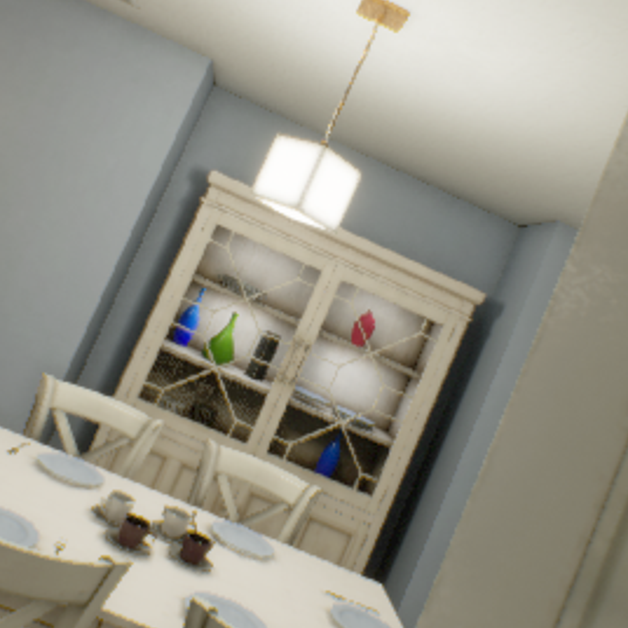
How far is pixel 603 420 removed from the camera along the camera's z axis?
0.62 m

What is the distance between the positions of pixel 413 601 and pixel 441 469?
65 cm

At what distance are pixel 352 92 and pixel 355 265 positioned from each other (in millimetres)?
924

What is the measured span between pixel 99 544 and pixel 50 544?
0.53 ft

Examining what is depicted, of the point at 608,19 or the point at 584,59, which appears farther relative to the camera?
the point at 584,59

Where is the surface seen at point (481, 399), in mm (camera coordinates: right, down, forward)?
(855, 415, 3888)

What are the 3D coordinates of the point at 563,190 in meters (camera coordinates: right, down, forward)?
(1.10, -0.56, 3.28)

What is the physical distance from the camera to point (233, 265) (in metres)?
3.69

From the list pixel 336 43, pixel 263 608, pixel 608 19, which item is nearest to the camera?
pixel 608 19

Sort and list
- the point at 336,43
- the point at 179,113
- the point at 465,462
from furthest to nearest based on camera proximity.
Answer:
the point at 465,462 → the point at 179,113 → the point at 336,43

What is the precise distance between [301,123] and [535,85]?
2.01 metres

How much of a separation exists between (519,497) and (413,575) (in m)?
3.35

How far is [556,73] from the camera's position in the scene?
7.05 ft

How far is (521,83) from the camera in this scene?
2321 millimetres

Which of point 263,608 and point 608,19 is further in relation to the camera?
point 263,608

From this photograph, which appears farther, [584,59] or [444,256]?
[444,256]

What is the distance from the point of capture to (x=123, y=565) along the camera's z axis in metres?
1.55

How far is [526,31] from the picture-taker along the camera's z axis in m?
1.97

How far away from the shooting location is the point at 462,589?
2.45 ft

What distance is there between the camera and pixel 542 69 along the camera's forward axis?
84.9 inches

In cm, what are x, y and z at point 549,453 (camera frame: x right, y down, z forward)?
(21, 12, 69)

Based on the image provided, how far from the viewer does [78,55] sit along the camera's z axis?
3528mm

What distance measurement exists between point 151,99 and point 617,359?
331 centimetres
